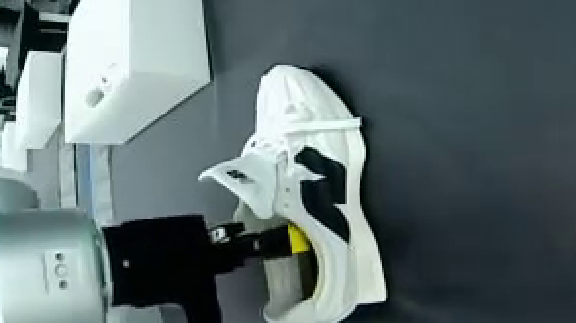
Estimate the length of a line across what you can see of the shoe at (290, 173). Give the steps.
True span ~ 25.3 cm
Endpoints: (256, 99), (354, 309)
Span in the image = sqrt((354 - 256)**2 + (309 - 99)**2) = 232 px
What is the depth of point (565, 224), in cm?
26.4
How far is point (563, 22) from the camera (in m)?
0.25
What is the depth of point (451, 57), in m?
0.34
